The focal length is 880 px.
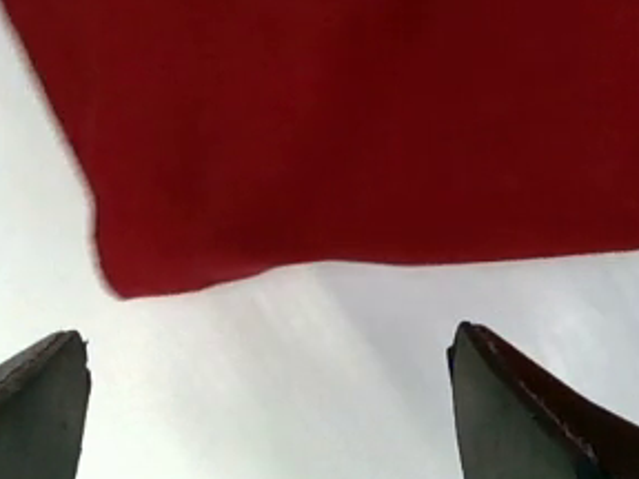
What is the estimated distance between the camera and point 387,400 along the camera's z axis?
21.5 cm

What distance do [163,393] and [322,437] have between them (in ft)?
0.143

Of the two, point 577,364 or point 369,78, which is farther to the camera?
point 577,364

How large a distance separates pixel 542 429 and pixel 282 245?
9.9cm

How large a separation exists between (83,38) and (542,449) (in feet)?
0.431

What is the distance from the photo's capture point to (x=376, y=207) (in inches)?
7.02

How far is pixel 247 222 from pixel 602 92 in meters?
0.076

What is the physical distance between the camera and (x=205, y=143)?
0.598ft

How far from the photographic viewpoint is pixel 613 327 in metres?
0.193

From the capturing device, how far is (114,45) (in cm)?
17.8

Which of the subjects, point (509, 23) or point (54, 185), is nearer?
point (509, 23)

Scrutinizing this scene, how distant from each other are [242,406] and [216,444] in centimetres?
1.6

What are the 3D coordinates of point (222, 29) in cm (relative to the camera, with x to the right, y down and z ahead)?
(-1.9, -4.1, 17.1)

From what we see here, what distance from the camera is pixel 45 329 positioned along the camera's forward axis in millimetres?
230

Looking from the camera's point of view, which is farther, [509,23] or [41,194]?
[41,194]

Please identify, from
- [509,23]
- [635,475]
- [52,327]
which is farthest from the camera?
[52,327]

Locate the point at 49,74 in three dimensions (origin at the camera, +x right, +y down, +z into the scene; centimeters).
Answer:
(-6.0, -3.7, 19.5)

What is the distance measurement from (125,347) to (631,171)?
0.432 ft

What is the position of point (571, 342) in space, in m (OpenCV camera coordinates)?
(0.056, 0.023, 0.197)

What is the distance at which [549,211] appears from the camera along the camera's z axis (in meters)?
0.167

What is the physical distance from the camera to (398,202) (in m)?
0.176

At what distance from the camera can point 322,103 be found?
0.566ft

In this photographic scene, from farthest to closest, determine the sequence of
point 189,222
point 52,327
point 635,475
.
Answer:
1. point 52,327
2. point 189,222
3. point 635,475
